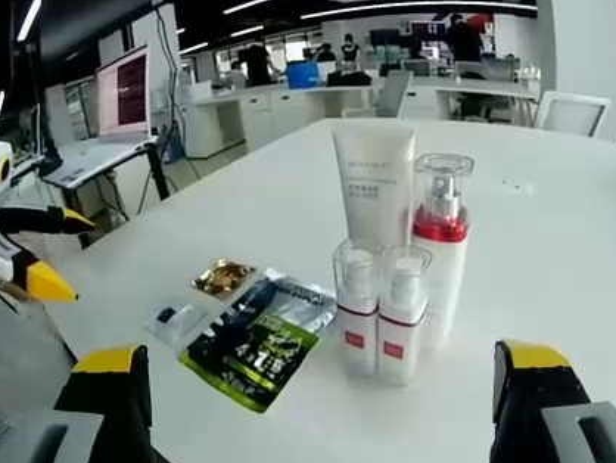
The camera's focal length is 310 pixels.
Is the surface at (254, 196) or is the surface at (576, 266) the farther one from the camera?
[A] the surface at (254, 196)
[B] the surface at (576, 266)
[A] the surface at (254, 196)
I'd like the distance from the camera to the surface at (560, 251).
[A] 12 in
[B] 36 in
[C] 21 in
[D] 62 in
[A] 12 in
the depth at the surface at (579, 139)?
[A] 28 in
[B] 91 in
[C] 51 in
[A] 28 in
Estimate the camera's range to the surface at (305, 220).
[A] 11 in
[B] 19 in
[B] 19 in
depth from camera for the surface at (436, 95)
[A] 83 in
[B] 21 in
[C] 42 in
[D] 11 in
[A] 83 in
